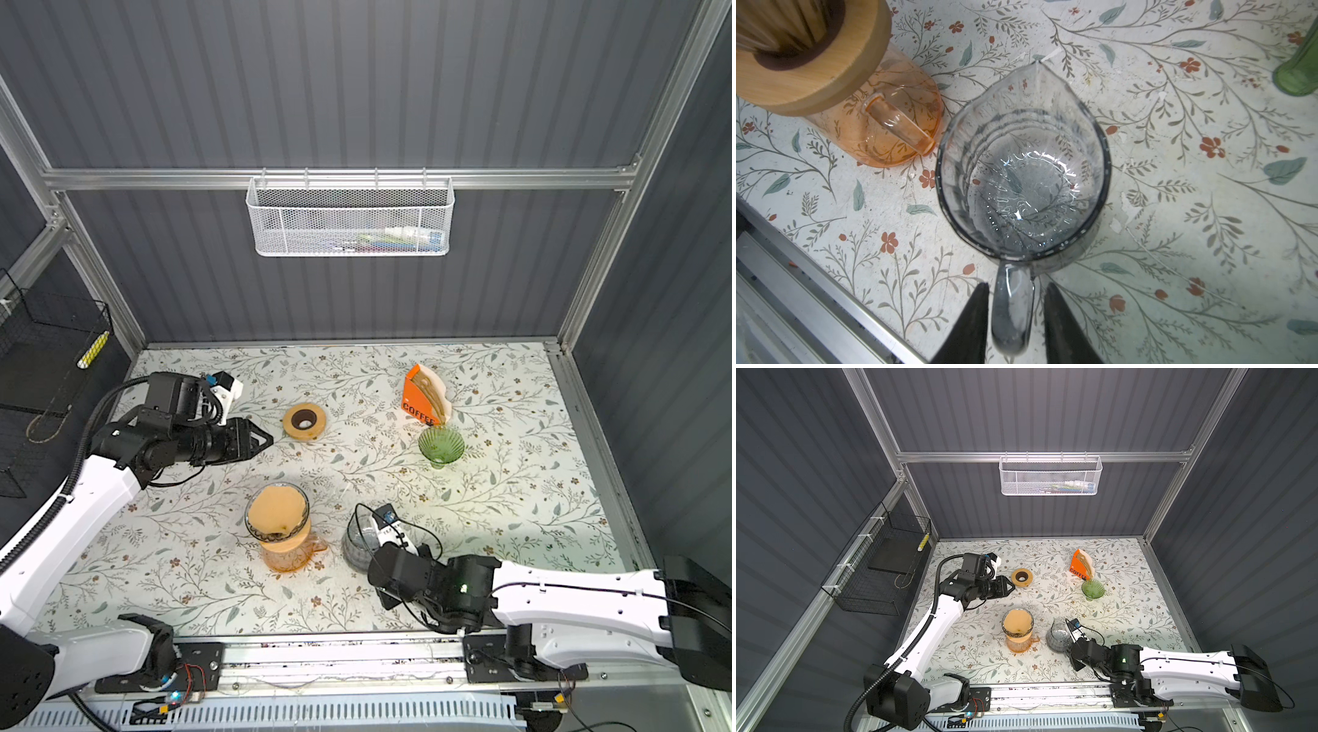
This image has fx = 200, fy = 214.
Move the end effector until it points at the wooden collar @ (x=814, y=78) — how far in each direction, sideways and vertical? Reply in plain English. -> About 10.7 centimeters left and 8.3 centimeters up.
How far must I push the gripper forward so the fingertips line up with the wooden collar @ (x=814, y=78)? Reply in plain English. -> It's 6.0 centimeters.
